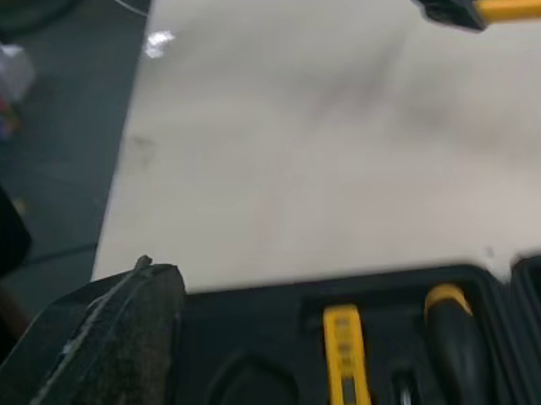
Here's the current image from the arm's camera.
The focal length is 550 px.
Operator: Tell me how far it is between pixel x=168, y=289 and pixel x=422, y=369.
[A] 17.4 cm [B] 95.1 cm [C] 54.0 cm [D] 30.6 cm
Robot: [A] 17.4 cm
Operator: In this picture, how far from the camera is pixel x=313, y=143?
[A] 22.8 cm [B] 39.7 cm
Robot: [B] 39.7 cm
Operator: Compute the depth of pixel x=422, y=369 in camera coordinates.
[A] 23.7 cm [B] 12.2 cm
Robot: [A] 23.7 cm
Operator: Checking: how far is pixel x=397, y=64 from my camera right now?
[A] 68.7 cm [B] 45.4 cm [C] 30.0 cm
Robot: [B] 45.4 cm
